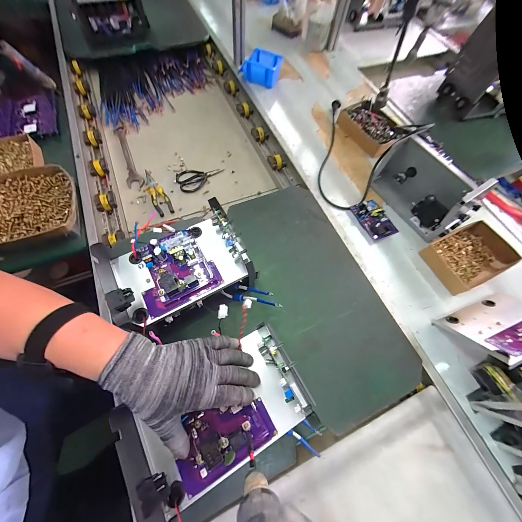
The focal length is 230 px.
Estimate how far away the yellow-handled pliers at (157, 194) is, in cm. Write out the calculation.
Edge pixels: (150, 172), (170, 213)
Physical span parallel to the image plane ≈ 14.7 cm
Apparent span = √((170 - 150)² + (213 - 172)²) = 46 px
Depth = focal length × physical span / apparent span = 230 × 14.7 / 46 = 73.5 cm
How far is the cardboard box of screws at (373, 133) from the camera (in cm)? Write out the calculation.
Edge pixels: (341, 107), (386, 149)
Physical span parallel to the image plane ≈ 21.7 cm
Apparent span = √((386 - 341)² + (149 - 107)²) = 62 px
Depth = focal length × physical span / apparent span = 230 × 21.7 / 62 = 80.5 cm
